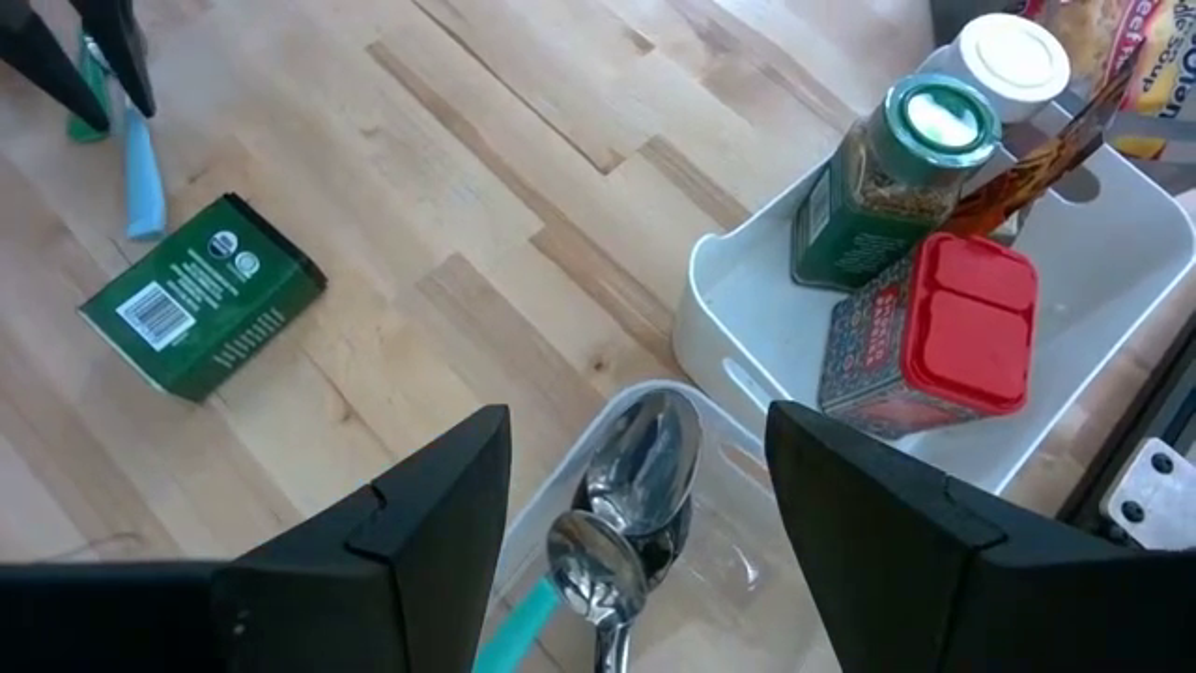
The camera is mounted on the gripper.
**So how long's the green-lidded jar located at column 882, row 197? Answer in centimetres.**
10.7 cm

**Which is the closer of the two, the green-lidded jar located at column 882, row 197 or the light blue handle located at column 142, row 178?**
the green-lidded jar

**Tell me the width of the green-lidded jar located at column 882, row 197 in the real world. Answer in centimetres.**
5.1 cm

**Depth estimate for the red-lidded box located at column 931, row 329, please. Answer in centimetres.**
22.0 cm

